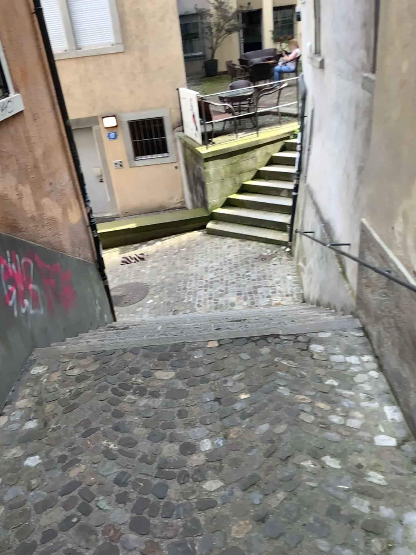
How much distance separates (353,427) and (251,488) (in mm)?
656

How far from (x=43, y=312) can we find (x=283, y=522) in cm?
252

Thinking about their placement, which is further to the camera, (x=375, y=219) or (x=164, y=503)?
(x=375, y=219)

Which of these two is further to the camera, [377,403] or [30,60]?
[30,60]

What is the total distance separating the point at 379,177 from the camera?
249 cm

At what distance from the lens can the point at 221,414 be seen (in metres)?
2.65

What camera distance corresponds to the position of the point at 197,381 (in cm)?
295

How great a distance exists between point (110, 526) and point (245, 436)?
806 millimetres

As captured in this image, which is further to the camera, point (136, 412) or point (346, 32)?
point (346, 32)

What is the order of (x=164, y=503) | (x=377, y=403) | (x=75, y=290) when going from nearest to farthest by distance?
(x=164, y=503), (x=377, y=403), (x=75, y=290)

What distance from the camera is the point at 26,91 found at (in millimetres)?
3793

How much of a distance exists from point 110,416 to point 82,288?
2.07 meters

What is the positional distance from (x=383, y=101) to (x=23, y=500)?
2669mm

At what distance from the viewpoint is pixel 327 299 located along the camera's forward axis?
461 centimetres

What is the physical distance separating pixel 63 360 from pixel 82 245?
5.52 feet

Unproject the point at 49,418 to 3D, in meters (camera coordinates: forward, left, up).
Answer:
(2.76, 0.94, -0.88)

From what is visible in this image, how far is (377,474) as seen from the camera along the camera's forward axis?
2.17 m

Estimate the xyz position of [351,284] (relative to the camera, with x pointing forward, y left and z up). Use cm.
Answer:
(377, -118, -10)

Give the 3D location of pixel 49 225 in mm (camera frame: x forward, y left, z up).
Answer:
(4332, 1481, 433)

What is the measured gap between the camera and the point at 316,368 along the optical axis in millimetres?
2926

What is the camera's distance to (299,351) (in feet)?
10.2

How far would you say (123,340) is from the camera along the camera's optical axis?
3.43m

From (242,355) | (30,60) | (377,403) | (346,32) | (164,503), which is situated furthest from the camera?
(30,60)
